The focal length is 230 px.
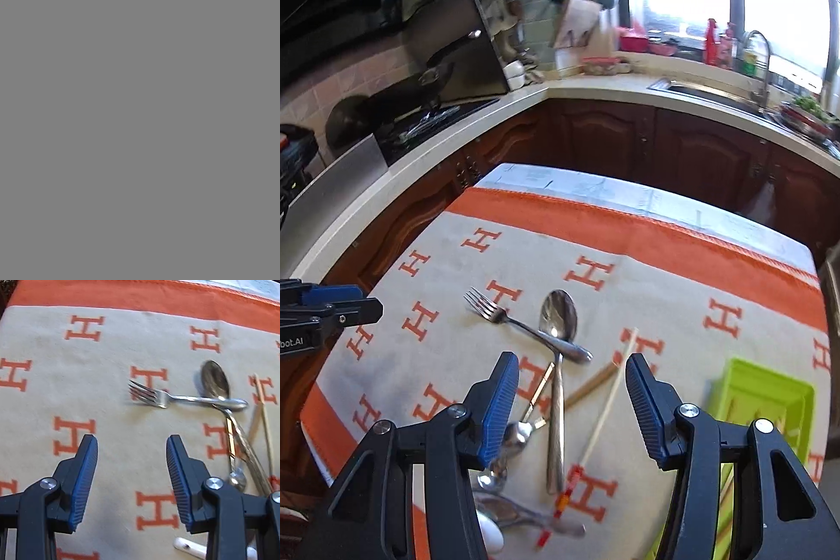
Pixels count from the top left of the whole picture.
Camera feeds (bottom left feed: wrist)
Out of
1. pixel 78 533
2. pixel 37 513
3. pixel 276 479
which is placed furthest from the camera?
pixel 276 479

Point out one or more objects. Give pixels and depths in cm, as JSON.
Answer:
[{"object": "white-and-orange tablecloth", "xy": [84, 377], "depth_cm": 26.3}, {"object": "large steel spoon", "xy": [216, 381], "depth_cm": 27.2}, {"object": "steel fork", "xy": [168, 398], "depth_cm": 27.0}, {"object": "white ceramic spoon", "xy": [188, 548], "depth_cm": 22.0}]

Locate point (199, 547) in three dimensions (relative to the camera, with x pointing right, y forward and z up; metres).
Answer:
(0.065, 0.219, -0.144)

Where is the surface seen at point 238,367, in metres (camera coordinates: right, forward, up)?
(0.145, 0.303, 0.072)

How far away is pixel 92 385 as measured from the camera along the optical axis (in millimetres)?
262

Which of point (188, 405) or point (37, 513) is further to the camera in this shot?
point (188, 405)

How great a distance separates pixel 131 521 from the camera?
8.86 inches

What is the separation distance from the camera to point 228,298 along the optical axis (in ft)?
1.146

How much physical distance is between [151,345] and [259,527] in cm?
26.4

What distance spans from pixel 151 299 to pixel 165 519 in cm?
30.7

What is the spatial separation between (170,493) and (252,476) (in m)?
0.109

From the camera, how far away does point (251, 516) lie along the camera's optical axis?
0.230ft

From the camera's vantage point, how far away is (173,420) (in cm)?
26.5

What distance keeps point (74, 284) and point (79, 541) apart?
0.362m

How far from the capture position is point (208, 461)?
256 mm

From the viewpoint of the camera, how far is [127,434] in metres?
0.252

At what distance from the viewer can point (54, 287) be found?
30.0cm

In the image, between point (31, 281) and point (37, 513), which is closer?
point (37, 513)
